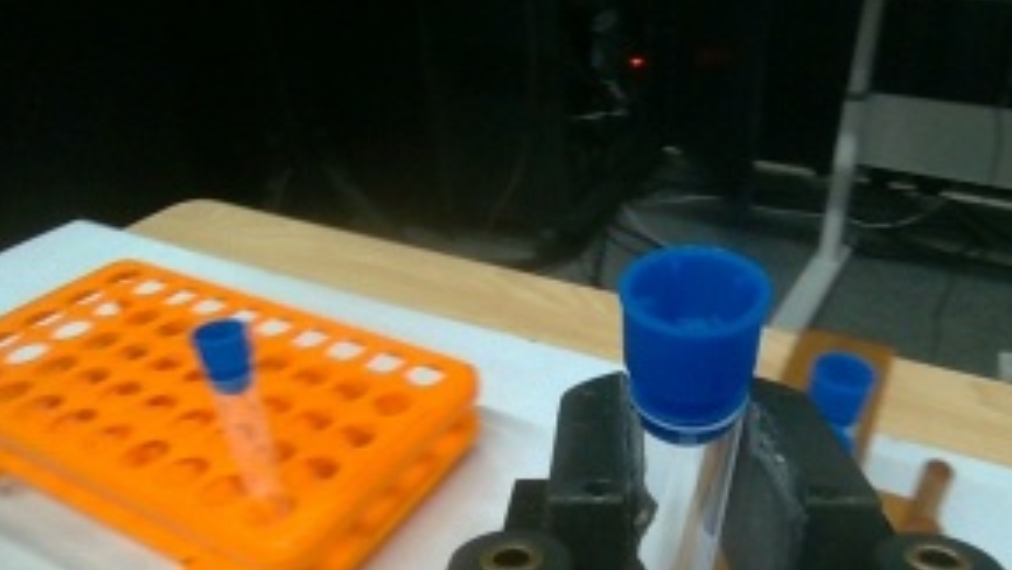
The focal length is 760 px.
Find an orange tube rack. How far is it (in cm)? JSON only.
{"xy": [68, 393], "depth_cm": 32.4}
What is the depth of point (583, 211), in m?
1.827
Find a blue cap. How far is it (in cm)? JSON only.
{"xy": [695, 288], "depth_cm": 7.2}
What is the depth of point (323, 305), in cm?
46.7
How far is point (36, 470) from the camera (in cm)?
32.3
